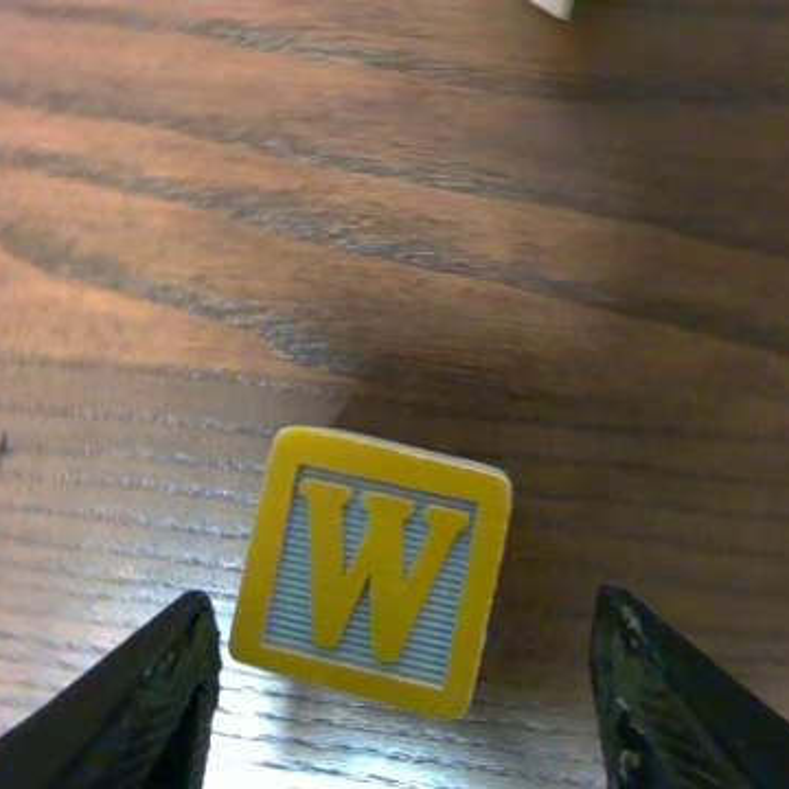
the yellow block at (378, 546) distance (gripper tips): 0.8 inches
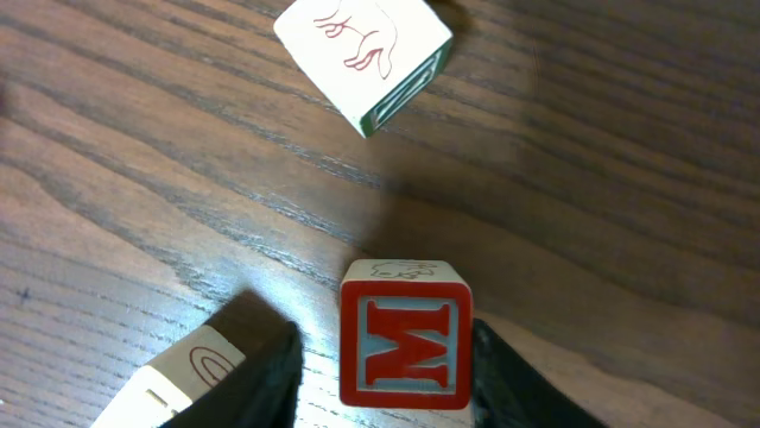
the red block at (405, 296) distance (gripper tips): 0.8 inches
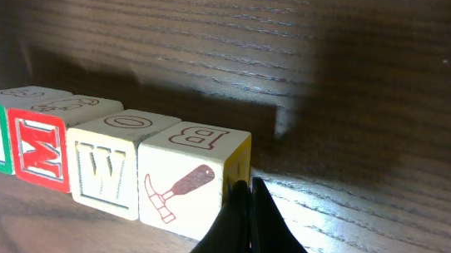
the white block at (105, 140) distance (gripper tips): 2.0 inches
